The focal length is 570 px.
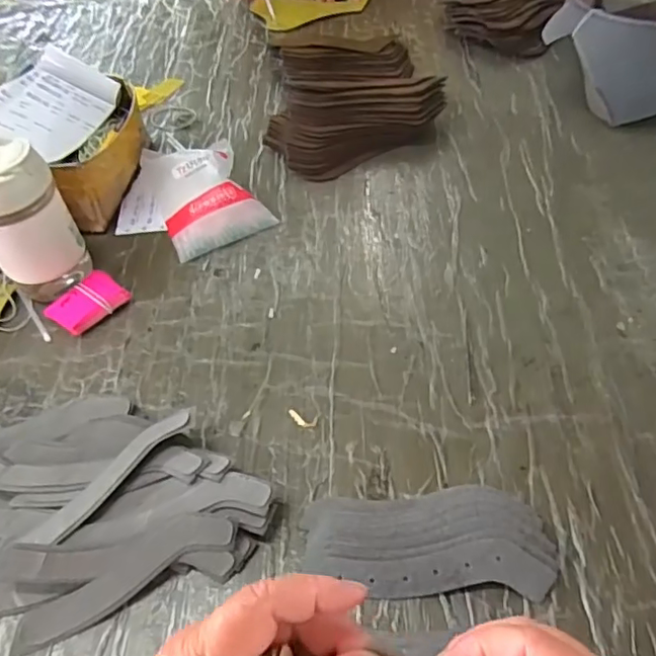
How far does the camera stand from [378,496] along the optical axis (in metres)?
0.446

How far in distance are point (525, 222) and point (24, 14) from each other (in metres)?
0.953

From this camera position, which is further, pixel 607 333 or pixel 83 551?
pixel 607 333

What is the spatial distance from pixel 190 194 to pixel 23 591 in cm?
41.7

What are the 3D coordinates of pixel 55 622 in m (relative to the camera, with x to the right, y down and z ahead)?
(-0.187, 0.202, 0.391)

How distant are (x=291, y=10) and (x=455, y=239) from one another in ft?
1.969

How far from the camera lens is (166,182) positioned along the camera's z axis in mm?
667

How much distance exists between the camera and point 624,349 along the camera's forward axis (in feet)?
1.712

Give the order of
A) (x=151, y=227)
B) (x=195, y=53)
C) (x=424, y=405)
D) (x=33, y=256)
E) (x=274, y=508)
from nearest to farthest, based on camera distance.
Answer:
(x=274, y=508), (x=424, y=405), (x=33, y=256), (x=151, y=227), (x=195, y=53)

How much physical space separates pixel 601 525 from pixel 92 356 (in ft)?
1.515

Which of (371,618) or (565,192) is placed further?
(565,192)

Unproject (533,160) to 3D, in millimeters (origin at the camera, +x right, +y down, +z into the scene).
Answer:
(253, -206, 702)

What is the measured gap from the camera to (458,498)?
436mm

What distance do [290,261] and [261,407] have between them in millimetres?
181

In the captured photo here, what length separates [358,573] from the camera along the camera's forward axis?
402 millimetres

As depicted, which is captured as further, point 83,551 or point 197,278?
point 197,278

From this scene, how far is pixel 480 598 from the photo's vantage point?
396 mm

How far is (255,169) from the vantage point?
0.720 m

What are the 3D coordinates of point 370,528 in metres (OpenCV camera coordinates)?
(0.031, 0.147, 0.417)

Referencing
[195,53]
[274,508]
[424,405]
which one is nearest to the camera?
[274,508]

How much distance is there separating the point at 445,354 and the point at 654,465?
0.616ft

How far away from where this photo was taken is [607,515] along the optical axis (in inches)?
16.83

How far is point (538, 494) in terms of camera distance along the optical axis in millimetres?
441
